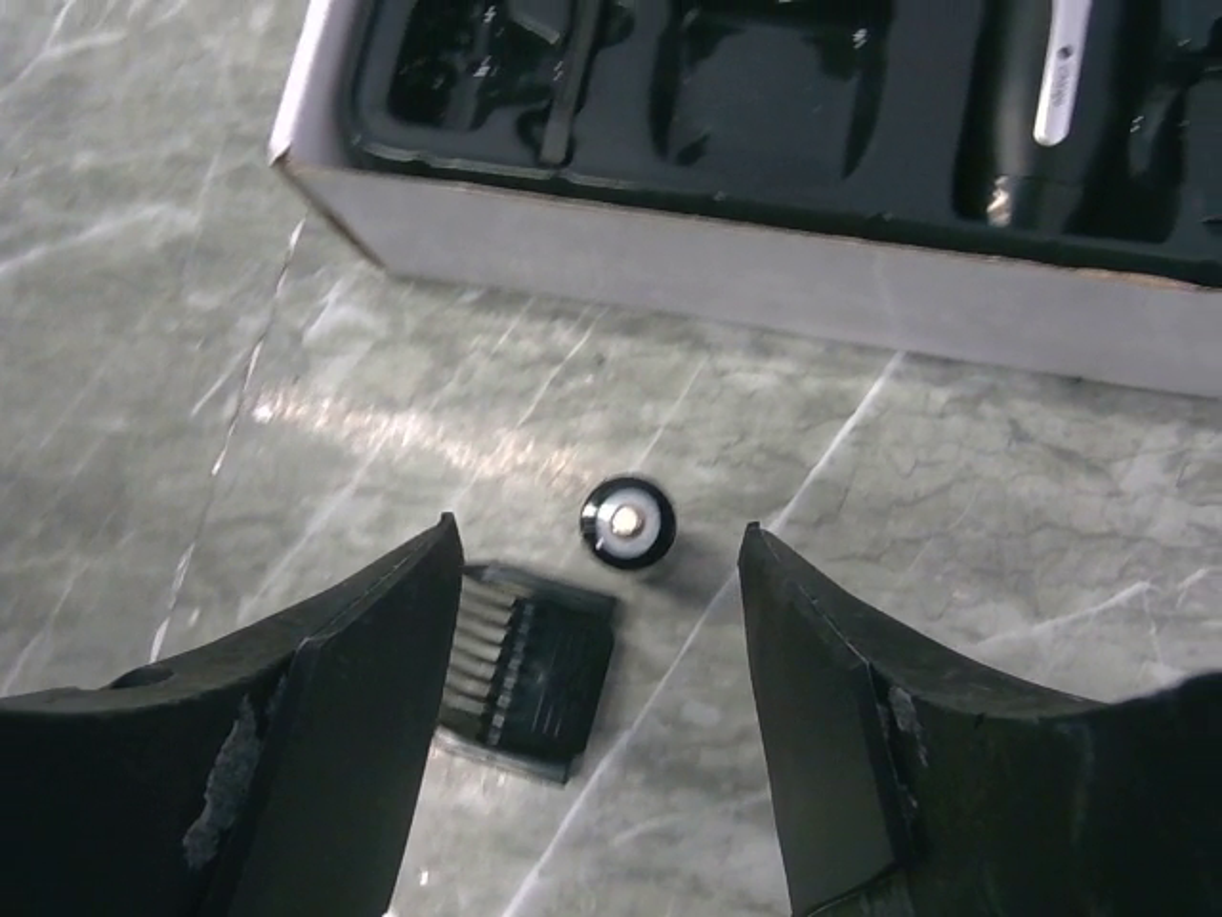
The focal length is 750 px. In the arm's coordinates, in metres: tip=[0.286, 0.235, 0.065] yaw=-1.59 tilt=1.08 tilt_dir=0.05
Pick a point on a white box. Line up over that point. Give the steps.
White box: at (1148, 333)
Spot straight below the gripper: (598, 547)
Error right in the image: about 0.121 m
Error up in the image: about 0.050 m
Image right, in the arm's axes = (cos(yaw), sin(yaw)) = (cos(-1.59), sin(-1.59)) = (-0.019, -1.000)
Image up, in the arm's axes = (-sin(yaw), cos(yaw)) = (1.000, -0.019)
Move = error right * image right + error up * image up = 0.121 * (-0.019, -1.000) + 0.050 * (1.000, -0.019) = (0.048, -0.122) m
Target = tip + move = (0.286, 0.235) + (0.048, -0.122) = (0.334, 0.113) m
Length of the move = sqrt(0.048^2 + (-0.122)^2) = 0.131 m
Lined up before the move (within 0.02 m)? 0.131 >= 0.02, so no
